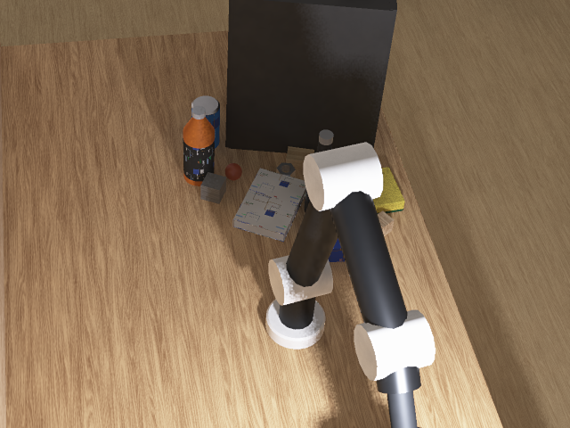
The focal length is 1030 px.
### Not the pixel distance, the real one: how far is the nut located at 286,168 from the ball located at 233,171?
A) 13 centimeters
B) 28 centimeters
A

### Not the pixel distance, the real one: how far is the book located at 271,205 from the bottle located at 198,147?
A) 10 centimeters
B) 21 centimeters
B

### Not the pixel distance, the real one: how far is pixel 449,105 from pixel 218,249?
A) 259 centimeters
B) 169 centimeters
B

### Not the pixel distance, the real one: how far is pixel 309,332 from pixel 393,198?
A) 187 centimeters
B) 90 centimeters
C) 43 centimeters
C

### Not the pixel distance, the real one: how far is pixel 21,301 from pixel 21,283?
5 centimeters

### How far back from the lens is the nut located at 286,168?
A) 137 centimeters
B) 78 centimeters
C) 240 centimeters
C

